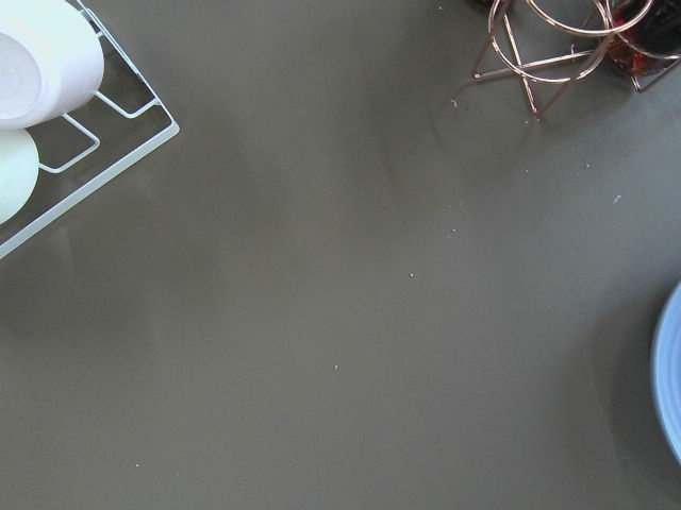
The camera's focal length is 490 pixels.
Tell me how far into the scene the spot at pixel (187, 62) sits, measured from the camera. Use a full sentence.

Relative to the camera, the spot at pixel (187, 62) sits at a depth of 41.5 centimeters.

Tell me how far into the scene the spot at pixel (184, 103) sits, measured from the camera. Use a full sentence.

Relative to the camera, the spot at pixel (184, 103) sits at a depth of 40.9 centimeters.

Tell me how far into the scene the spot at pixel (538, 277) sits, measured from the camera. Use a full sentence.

Relative to the camera, the spot at pixel (538, 277) sits at a depth of 38.6 centimeters.

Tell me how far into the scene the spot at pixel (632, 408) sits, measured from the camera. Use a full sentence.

Relative to the camera, the spot at pixel (632, 408) sits at a depth of 37.1 centimeters.

